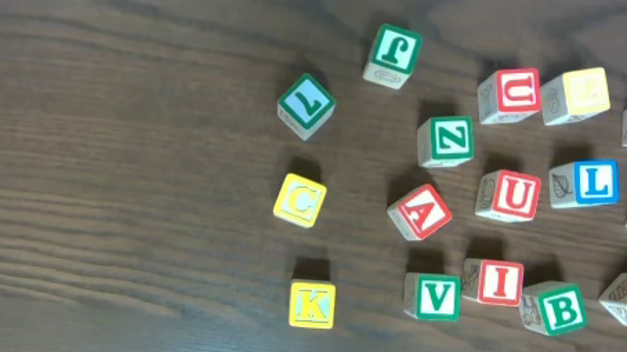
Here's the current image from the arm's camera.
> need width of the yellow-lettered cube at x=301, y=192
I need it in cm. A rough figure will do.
3cm.
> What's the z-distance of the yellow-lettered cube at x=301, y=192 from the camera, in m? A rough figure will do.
0.31m.
